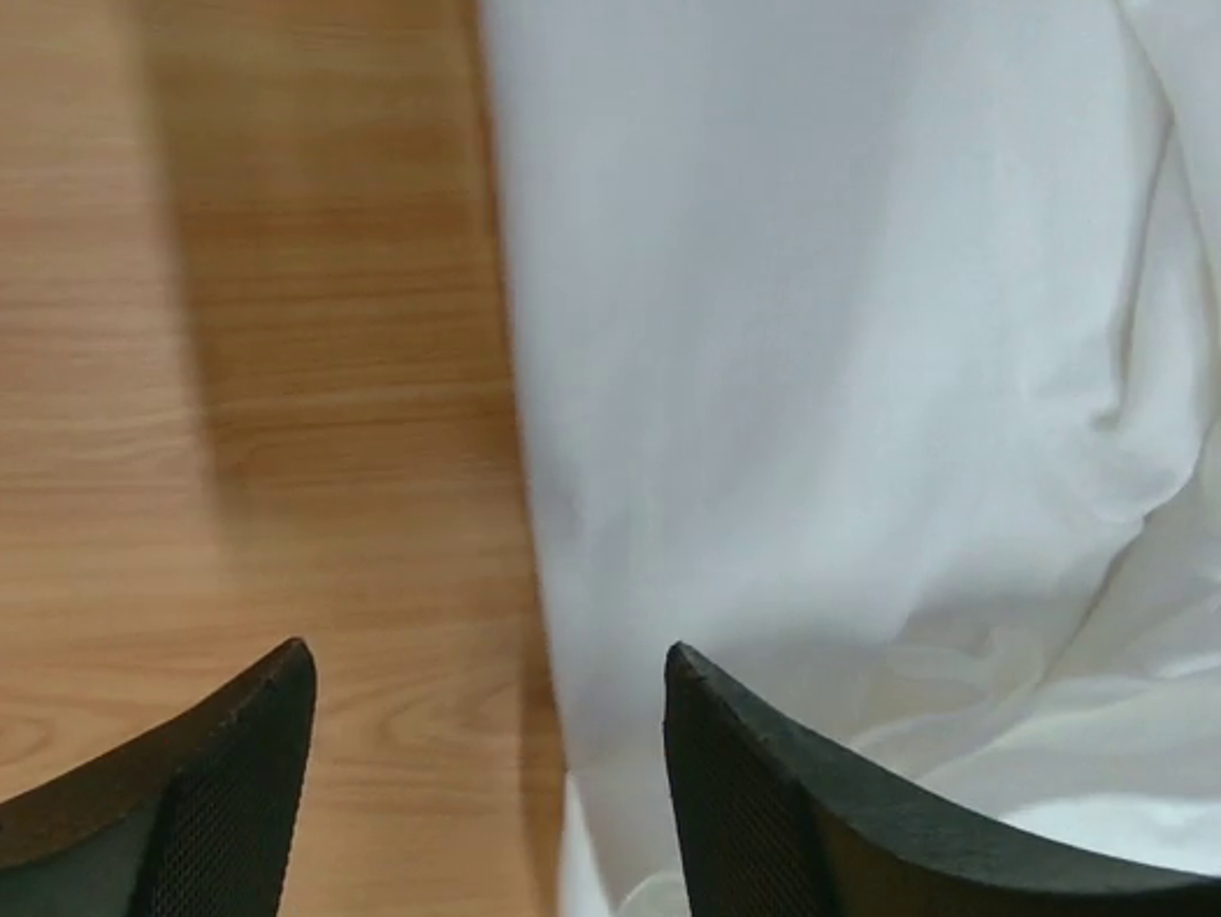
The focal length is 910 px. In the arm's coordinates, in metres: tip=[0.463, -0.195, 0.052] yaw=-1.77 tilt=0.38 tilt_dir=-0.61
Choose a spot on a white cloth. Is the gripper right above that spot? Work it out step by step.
White cloth: pixel (857, 244)
Where the gripper would land: (460, 555)
Gap right in the picture ≈ 0.071 m
Gap up in the picture ≈ 0.059 m
Picture right, in the arm's axes = (cos(yaw), sin(yaw)) = (cos(-1.77), sin(-1.77)) = (-0.198, -0.980)
Picture up, in the arm's axes = (-sin(yaw), cos(yaw)) = (0.980, -0.198)
Move = gap right × picture right + gap up × picture up = 0.071 × (-0.198, -0.980) + 0.059 × (0.980, -0.198) = (0.044, -0.081) m
New position = tip + move = (0.463, -0.195) + (0.044, -0.081) = (0.507, -0.276) m
Length of the move = √(0.044² + (-0.081)²) = 0.092 m
Lined up (within 0.02 m)? 0.092 ≥ 0.02, so no
